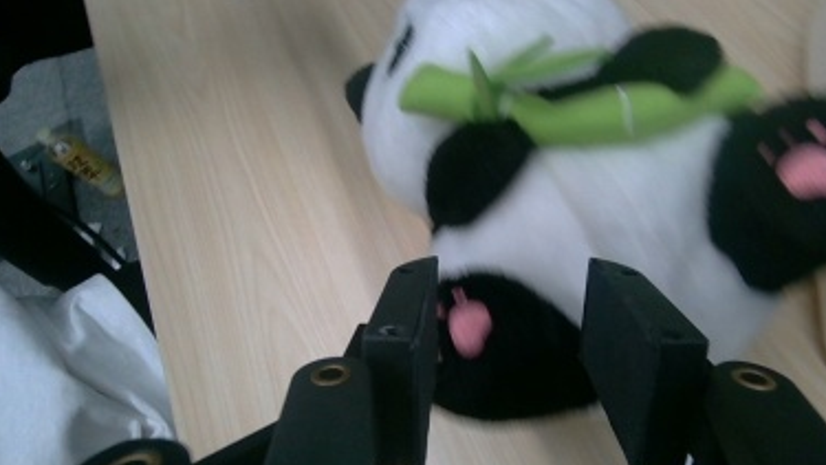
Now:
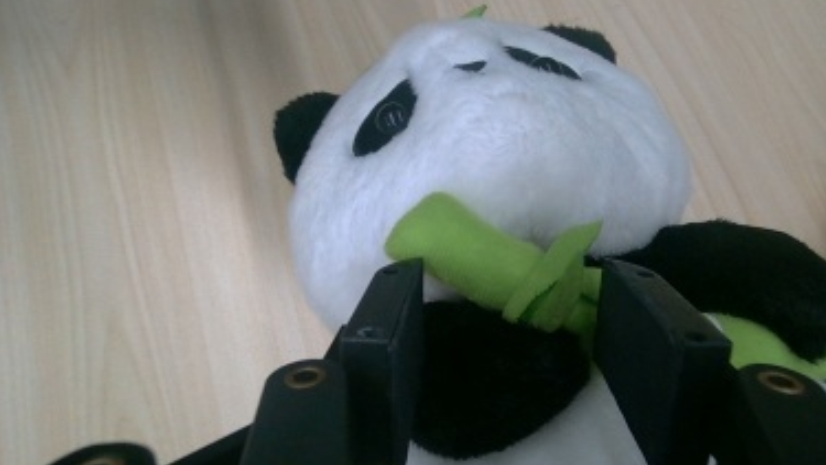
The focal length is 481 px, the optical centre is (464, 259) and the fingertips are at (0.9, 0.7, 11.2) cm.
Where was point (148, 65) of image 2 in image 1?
[254, 81]
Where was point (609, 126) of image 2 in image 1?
out of view
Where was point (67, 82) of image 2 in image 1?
[202, 104]
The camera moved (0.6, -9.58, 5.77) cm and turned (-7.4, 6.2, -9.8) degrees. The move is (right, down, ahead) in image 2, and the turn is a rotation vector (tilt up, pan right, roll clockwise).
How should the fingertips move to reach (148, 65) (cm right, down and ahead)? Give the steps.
Match in image 1: (254, 81)
Lens distortion: small
With the camera's turn undone = (254, 81) rotated by (7.4, -6.2, 9.8) degrees = (216, -49)
Shift in y = -49 - 65 = -114 px
Pixels from centre = -49 - 259 = -308 px
Depth = (focal length * move down - pixels from centre * move ahead) / shift = (481 * (-9.58) - (-308) * 5.77) / (-114) = (-4607.98 - (-1777.16)) / (-114) = -2830.82 / (-114) = 24.8 cm
Right of the camera: about -16.5 cm
Down from the camera: about -10.2 cm
Offset = (right, down, depth) - fingertips = (-16.5, -10.2, 24.8) - (0.9, 0.7, 11.2) = (-17.4, -10.9, 13.6) cm
Between the fingers? no
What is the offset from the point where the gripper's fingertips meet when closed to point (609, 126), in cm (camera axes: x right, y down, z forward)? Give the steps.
Match in image 1: out of view, so can't triangulate
Depth by eye: about 11.4 cm
Right of the camera = (x - centre x) * depth / focal length = (609 - 464) * 11.4 / 481 = 3.4 cm
Down from the camera = (y - centre y) * depth / focal length = (126 - 259) * 11.4 / 481 = -3.2 cm
Offset = (right, down, depth) - fingertips = (3.4, -3.2, 11.4) - (0.9, 0.7, 11.2) = (2.5, -3.9, 0.2) cm
Between the fingers? no
